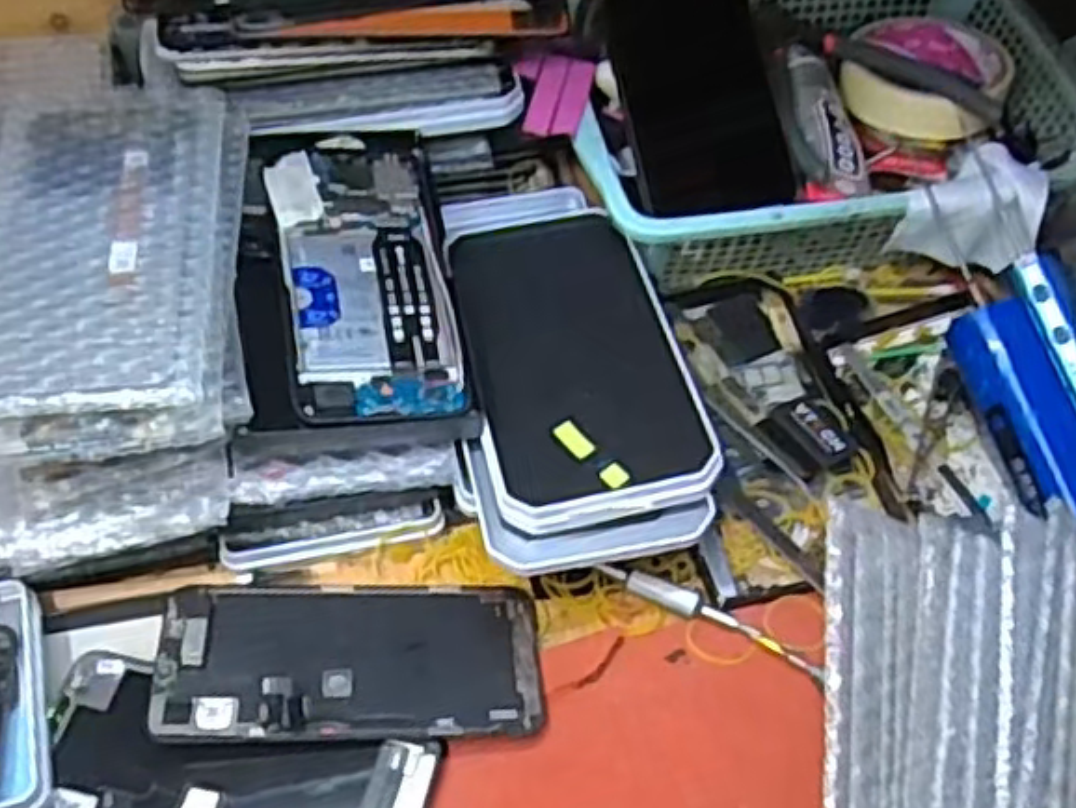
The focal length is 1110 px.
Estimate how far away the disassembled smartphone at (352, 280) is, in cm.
50.7
